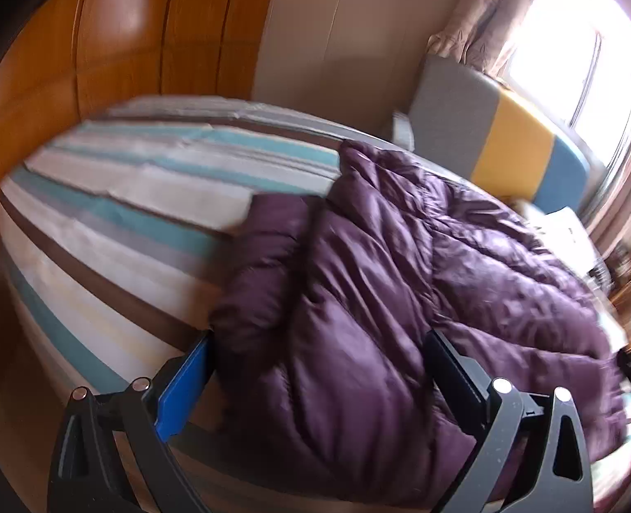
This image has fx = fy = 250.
The depth of point 373,352 is 9.8 centimeters.
Point 299,141 has a depth from the camera of 35.9 centimeters.
The 3D distance between point 211,256 and point 373,352 comes to 14.1 centimeters.
